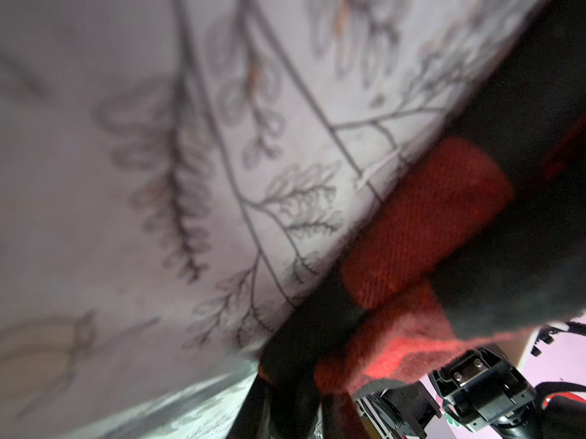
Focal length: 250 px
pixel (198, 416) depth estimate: 8.4 centimeters
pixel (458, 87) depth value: 4.5 centimeters
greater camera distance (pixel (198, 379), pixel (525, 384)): pixel (525, 384)
